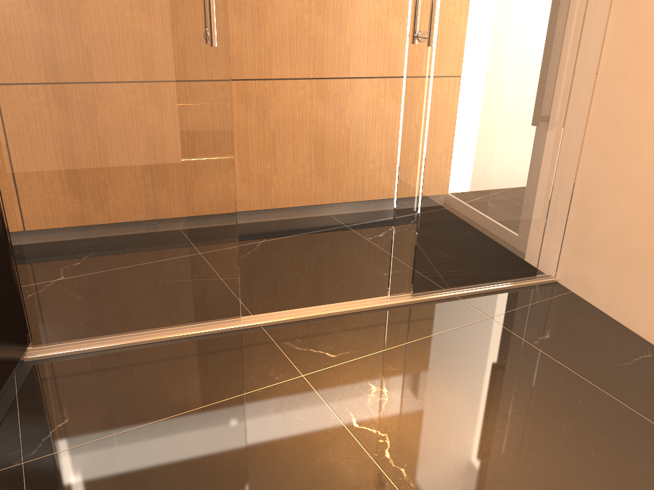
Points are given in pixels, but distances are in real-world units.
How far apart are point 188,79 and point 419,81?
38.0 inches

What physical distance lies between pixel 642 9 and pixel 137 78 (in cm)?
209

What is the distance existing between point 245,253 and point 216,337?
2.97 ft

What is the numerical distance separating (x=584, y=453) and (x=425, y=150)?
136 centimetres

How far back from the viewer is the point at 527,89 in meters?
2.57

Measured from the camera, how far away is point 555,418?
2.06 meters

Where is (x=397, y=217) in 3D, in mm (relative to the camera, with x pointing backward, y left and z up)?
(-2650, -330, 127)

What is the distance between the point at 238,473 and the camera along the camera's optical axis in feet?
5.86

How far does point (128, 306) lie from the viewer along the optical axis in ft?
7.86

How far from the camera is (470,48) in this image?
7.89 feet

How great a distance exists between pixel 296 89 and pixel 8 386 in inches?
88.8

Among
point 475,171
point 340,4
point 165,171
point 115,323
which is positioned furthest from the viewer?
point 340,4

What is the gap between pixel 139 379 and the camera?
2212 millimetres

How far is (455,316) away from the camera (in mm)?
2715

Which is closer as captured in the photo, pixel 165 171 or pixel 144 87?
pixel 144 87

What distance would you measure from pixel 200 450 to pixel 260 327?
0.78 meters

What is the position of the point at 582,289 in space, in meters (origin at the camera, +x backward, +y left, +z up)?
(-2.91, -1.31, -0.23)

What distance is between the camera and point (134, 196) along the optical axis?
2.23m

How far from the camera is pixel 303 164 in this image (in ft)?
12.1

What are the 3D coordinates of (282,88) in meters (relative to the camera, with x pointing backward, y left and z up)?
(-3.46, 0.27, 0.96)

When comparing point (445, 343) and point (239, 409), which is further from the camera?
point (445, 343)

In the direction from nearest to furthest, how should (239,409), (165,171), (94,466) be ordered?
(94,466)
(239,409)
(165,171)

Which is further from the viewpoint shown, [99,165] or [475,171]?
[475,171]
